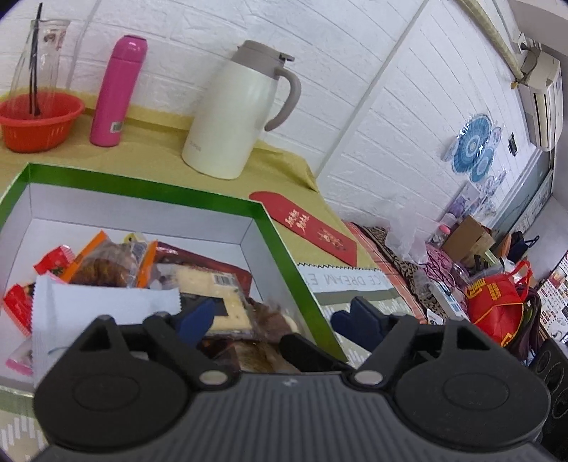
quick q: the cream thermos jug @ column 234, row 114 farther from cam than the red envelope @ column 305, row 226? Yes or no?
No.

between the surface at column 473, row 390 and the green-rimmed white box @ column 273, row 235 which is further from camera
The green-rimmed white box @ column 273, row 235.

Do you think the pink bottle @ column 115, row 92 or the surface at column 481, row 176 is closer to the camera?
The pink bottle @ column 115, row 92.

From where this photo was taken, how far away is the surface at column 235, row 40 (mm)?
Around 411 mm.

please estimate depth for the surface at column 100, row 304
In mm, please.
Around 120 mm.

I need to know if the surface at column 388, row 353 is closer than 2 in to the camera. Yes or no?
No.

